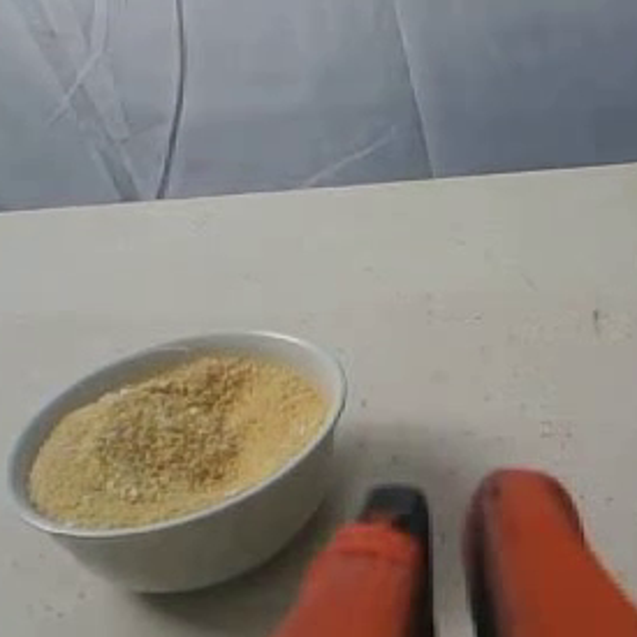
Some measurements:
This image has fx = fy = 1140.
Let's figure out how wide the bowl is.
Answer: My estimate is 110 mm.
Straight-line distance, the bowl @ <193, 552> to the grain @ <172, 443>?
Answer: They're about 63 mm apart.
